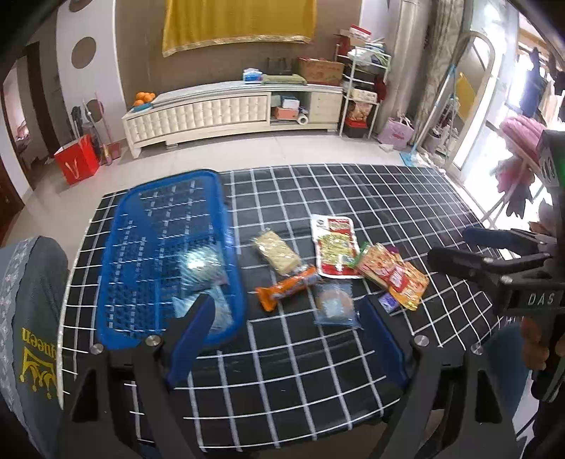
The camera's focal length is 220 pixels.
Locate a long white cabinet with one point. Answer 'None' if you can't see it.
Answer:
[219, 109]
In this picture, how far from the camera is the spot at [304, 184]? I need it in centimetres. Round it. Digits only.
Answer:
51
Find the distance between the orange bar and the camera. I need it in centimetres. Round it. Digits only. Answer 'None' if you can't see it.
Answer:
31
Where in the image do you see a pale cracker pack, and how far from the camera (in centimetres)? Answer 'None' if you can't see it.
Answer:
[277, 254], 36cm
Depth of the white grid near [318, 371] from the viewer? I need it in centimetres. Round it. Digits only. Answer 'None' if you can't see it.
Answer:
26
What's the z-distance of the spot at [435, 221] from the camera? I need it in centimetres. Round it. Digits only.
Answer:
47
